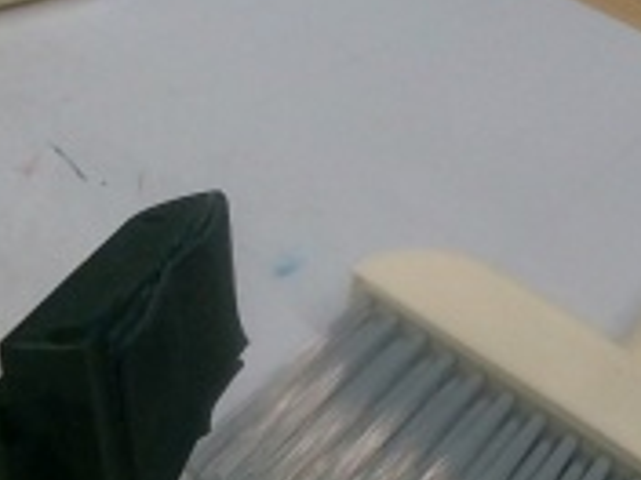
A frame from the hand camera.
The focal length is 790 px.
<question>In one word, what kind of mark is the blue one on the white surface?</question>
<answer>Smudge</answer>
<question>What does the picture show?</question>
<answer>A blurry close-up of a cream brush with grey bristles on a whitish surface, with a dark gripper finger nearby.</answer>
<question>Looking at this photo, what's the depth of the cream brush at pixel (639, 409)? A rough figure will do.</question>
<answer>Approximately 194 mm</answer>
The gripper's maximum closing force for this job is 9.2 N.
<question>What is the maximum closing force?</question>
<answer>9.2 N</answer>
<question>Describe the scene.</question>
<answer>A brush with a cream body and grey bristles lies on a pale, lightly marked surface. A dark, wrapped-looking gripper finger reaches in from the lower left. The picture is rather blurry.</answer>
<question>Check if the spot at pixel (613, 274) is closer to camera than the spot at pixel (202, 96). Reply YES or NO.</question>
<answer>YES</answer>
<question>How far is the spot at pixel (140, 143) located from the cream brush at pixel (639, 409)? A rough figure will do.</question>
<answer>Approximately 192 mm</answer>
